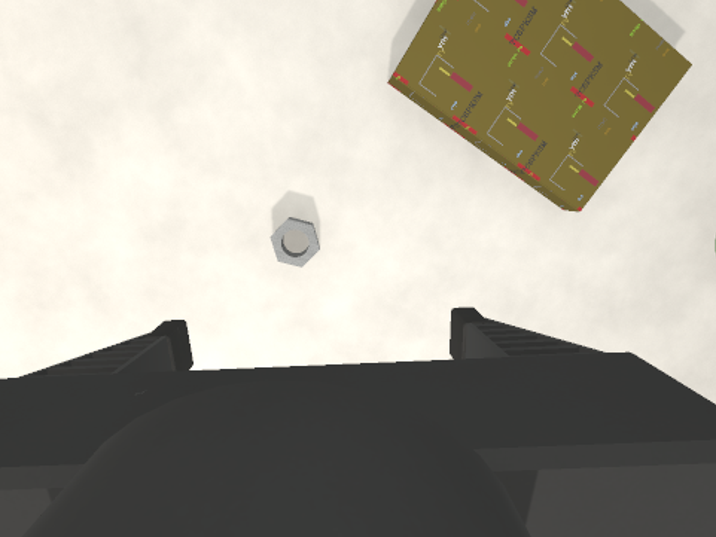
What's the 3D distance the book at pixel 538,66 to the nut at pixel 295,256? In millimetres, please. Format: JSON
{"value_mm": 247}
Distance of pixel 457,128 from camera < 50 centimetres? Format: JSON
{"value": true}
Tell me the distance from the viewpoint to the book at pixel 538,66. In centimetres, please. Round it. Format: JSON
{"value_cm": 33}
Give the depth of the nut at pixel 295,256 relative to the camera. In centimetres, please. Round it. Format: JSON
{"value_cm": 35}
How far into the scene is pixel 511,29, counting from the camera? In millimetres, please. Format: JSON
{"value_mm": 317}
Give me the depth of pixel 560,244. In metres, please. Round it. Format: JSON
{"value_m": 0.39}
